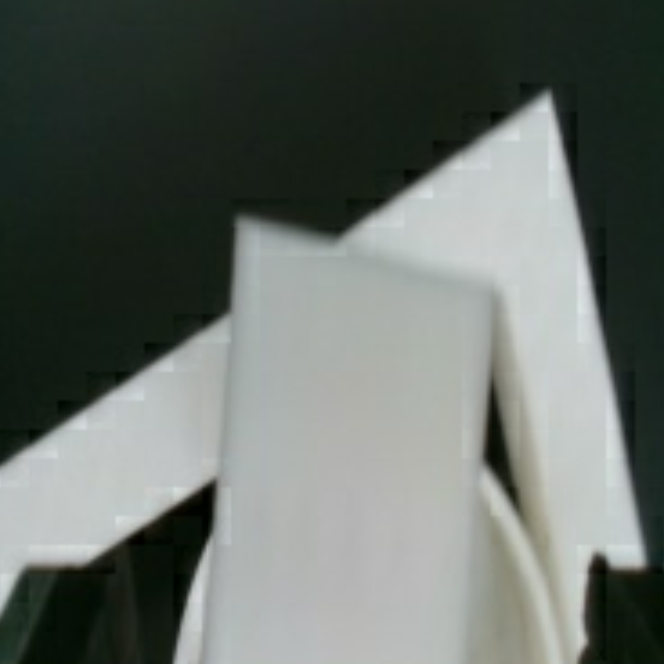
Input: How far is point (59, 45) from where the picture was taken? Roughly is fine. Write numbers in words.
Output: seven inches
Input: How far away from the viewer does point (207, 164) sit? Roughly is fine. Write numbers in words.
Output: seven inches
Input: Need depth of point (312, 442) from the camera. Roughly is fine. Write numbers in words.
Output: three inches
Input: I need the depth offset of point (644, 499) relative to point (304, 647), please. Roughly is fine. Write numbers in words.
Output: four inches
